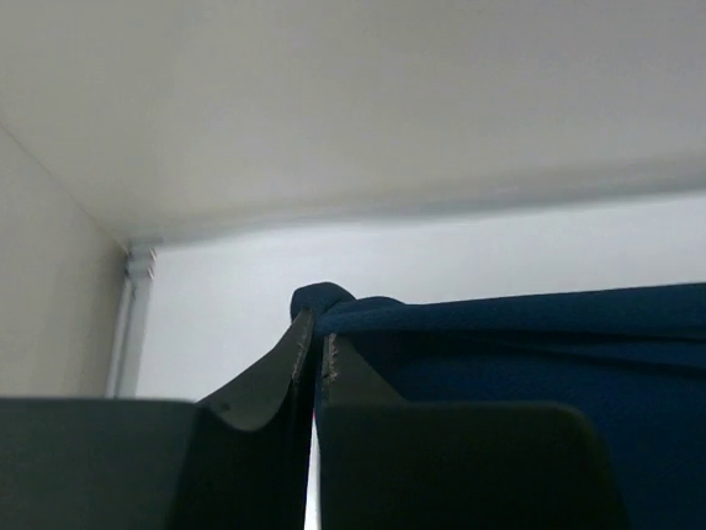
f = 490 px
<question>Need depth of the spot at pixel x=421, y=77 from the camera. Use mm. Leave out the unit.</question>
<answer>472</answer>
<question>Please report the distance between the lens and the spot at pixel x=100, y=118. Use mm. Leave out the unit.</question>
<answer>480</answer>
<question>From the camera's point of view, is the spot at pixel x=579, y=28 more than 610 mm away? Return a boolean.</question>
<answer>false</answer>
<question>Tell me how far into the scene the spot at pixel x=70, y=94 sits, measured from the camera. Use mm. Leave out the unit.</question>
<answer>449</answer>
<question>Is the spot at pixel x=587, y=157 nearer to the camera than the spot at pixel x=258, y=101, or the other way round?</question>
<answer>spot at pixel x=258, y=101</answer>
